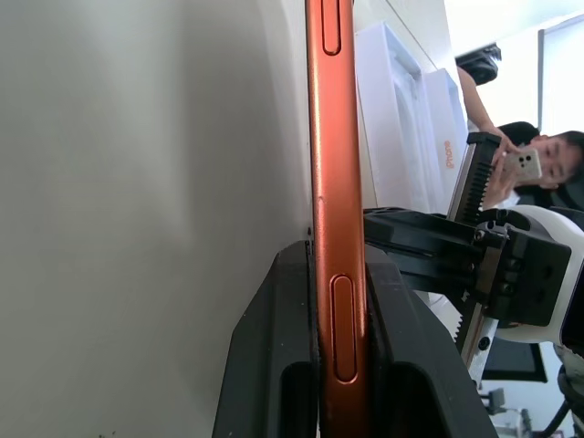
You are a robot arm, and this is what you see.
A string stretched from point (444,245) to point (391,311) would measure 87 mm.
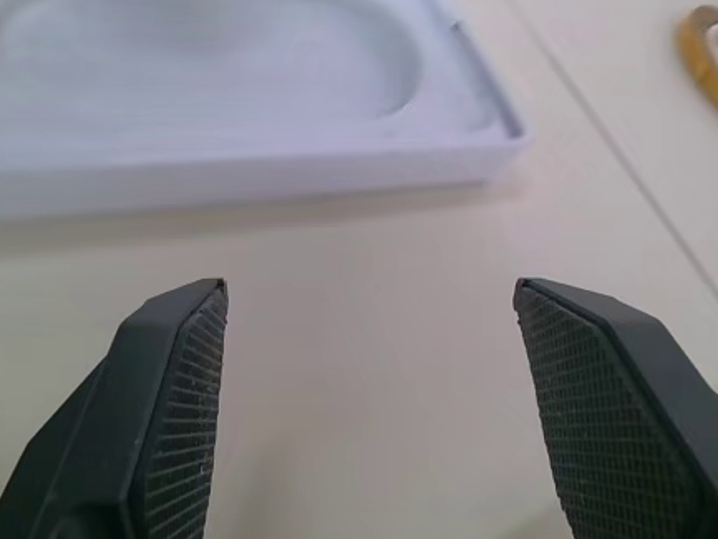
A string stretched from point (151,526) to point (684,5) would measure 440 mm.
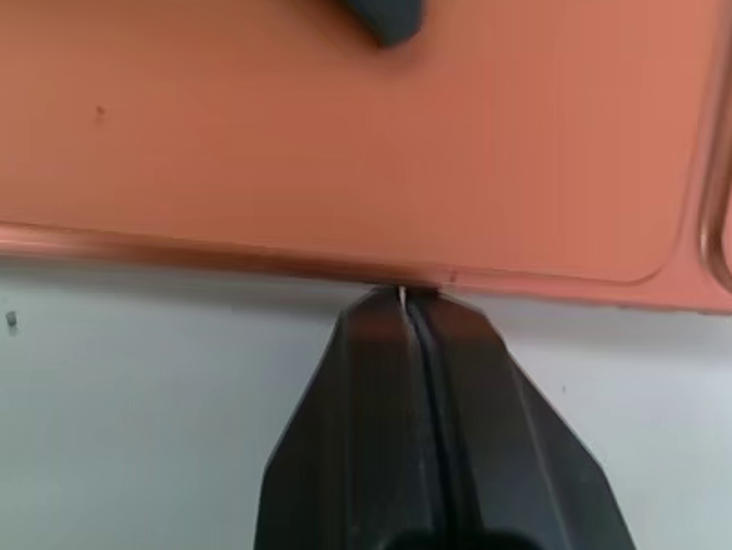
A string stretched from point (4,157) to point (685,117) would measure 95 mm.
